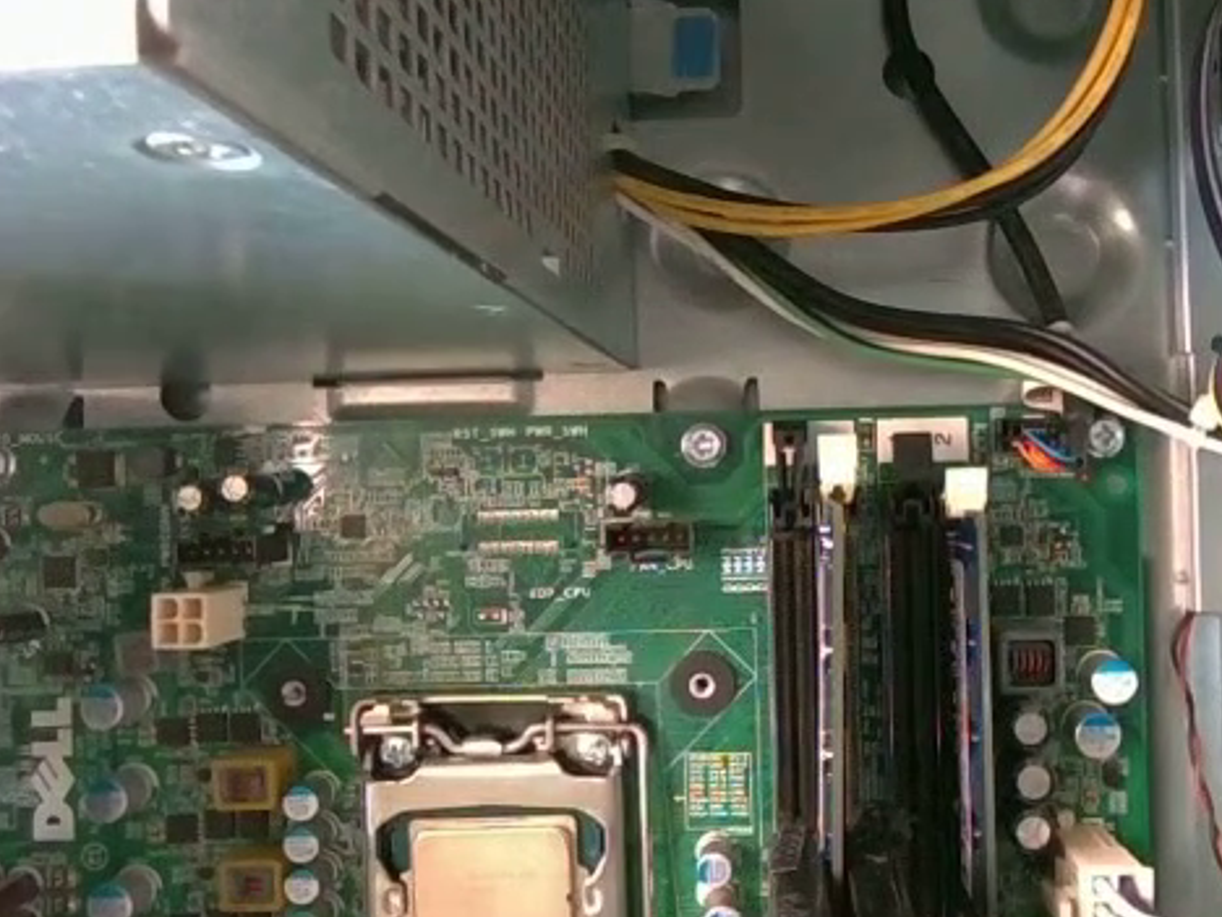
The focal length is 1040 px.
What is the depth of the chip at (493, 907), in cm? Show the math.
Real size ≈ 3.0 cm
Endpoints: (408, 907), (578, 907)
Size in pixels = 578 − 408 = 170 px
Depth = focal length × real size ÷ size in pixels = 1040 × 3.0 ÷ 170 = 18.4 cm
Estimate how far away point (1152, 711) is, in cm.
19.2
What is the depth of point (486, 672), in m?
0.19
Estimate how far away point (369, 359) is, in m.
0.17
